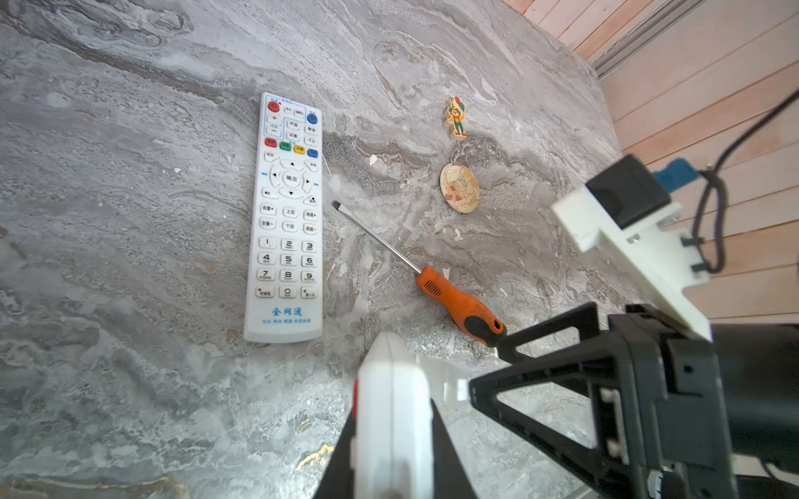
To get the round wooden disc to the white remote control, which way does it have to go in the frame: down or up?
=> Down.
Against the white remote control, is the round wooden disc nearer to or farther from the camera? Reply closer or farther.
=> Farther.
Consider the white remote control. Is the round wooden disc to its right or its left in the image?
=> Right.
